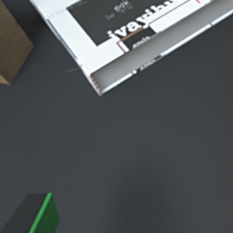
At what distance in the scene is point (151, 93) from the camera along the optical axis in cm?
21.3

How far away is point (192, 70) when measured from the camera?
213mm

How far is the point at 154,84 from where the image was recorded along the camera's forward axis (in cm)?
21.6

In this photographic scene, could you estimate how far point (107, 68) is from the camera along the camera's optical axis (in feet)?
0.689

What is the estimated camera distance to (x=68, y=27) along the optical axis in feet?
0.754

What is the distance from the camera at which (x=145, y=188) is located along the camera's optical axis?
180 millimetres

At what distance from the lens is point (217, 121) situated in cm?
18.8

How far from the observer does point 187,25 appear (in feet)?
0.714

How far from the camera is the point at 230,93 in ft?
0.641

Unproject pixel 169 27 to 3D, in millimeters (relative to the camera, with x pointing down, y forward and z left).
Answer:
(-61, 211, -37)
